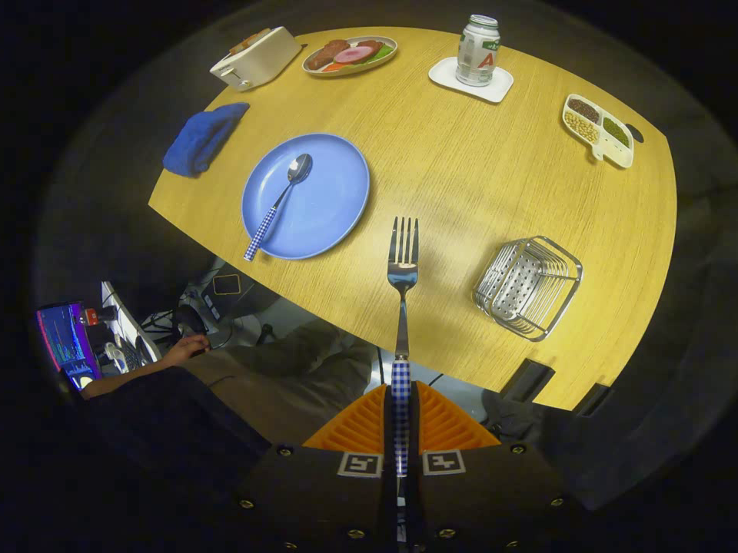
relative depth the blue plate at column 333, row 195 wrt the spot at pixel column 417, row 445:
11 inches.
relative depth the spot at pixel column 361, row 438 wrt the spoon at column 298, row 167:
-10 inches.
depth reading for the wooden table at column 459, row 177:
12 inches.
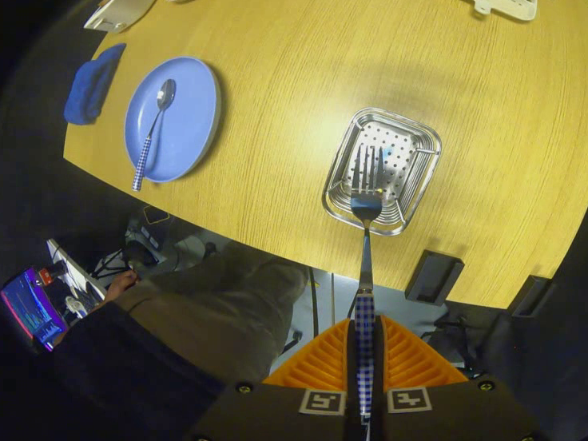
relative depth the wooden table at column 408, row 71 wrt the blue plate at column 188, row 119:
-4 inches.
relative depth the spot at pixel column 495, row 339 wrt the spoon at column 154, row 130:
20 inches.
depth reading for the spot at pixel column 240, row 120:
13 inches.
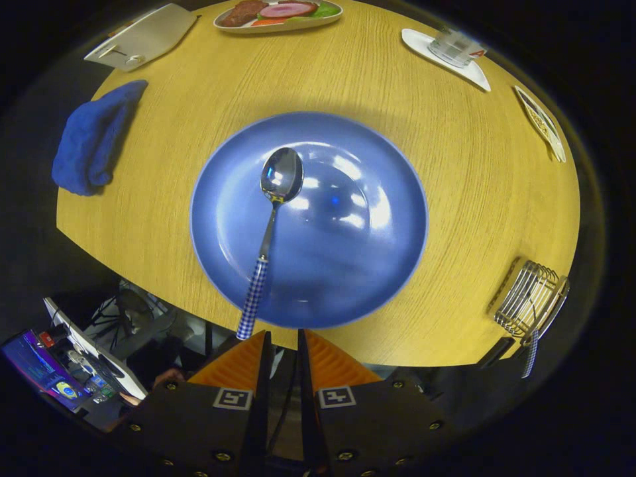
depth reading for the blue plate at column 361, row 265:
8 inches.
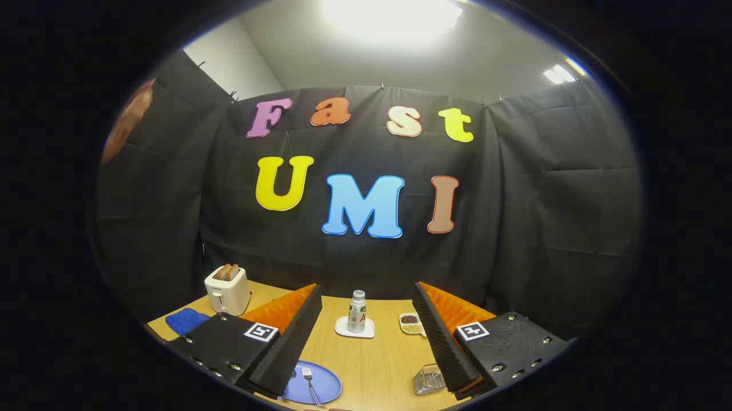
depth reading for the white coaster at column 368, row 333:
21 inches.
